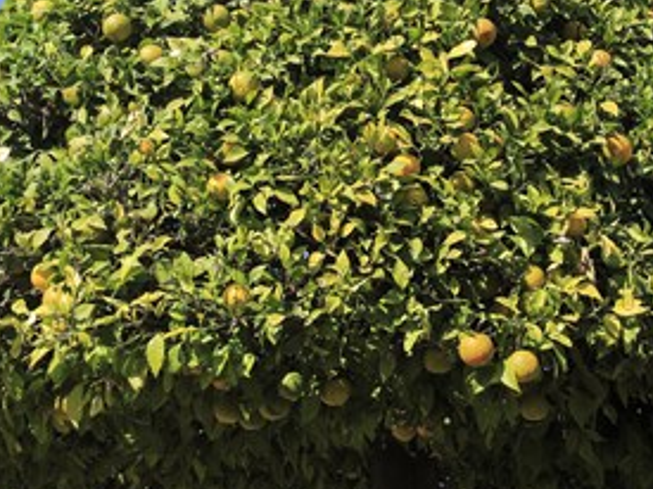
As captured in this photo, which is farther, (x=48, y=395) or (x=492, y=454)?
(x=492, y=454)

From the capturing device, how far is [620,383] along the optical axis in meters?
6.42

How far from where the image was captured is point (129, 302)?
6.25 meters

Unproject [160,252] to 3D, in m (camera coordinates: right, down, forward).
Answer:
(-0.75, 0.04, 6.29)

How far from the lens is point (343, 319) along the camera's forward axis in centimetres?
599

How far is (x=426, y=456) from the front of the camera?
27.5 ft

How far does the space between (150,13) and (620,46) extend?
242 cm

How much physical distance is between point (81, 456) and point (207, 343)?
91.5 inches

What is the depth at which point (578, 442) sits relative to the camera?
6594 mm

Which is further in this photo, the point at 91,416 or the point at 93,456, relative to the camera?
the point at 93,456

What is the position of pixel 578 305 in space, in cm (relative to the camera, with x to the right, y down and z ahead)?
(111, 27, 605)

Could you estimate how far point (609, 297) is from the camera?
20.6ft

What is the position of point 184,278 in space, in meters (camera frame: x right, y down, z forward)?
(-0.62, 0.15, 6.06)

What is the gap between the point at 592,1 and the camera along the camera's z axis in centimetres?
712

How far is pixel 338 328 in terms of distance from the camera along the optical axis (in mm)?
6012

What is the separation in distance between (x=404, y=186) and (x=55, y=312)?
1.67 meters

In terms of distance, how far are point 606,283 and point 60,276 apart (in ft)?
8.30

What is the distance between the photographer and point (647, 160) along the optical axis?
659 centimetres

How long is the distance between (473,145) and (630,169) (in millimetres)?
860

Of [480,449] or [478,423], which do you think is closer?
[478,423]

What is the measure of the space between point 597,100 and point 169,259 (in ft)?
7.27
